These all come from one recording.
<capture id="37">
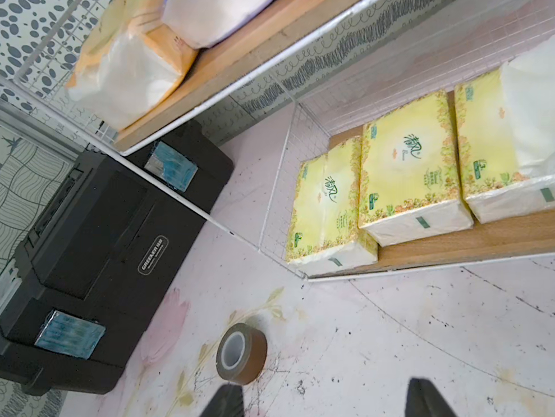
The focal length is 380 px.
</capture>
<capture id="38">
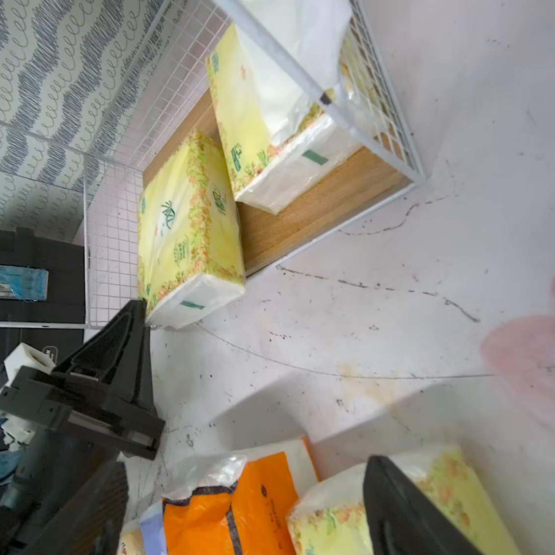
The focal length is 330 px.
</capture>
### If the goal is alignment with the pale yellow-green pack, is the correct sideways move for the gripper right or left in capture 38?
left

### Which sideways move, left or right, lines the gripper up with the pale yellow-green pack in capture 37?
right

